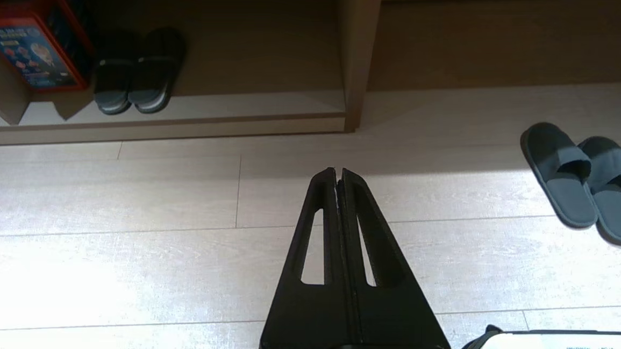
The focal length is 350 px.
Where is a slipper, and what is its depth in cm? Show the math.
Pixel: (559, 162)
Endpoints: (538, 124), (593, 223)
Apparent span = √((593 − 538)² + (223 − 124)²) = 113 px
Physical span ≈ 26.0 cm
Depth = focal length × physical span / apparent span = 350 × 26.0 / 113 = 80.5 cm
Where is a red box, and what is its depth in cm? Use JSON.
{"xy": [24, 25], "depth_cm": 72.2}
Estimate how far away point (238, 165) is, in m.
0.847
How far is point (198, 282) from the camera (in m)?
0.713
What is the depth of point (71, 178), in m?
0.839
